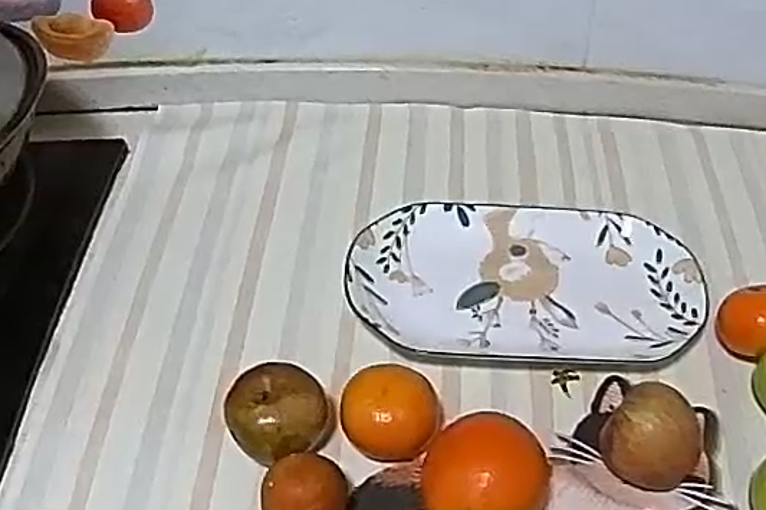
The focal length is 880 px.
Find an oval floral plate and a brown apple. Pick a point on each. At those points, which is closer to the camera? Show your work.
Oval floral plate: at (525, 282), depth ≈ 68.1 cm
Brown apple: at (276, 410), depth ≈ 55.2 cm
Compare the depths: 55.2 < 68.1
Closer to the camera: brown apple
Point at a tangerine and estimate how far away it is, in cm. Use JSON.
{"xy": [758, 321], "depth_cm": 60.7}
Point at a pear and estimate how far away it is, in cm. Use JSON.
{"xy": [653, 434], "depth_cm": 53.2}
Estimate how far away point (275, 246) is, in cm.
72.2
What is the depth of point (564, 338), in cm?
64.1
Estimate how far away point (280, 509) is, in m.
0.52
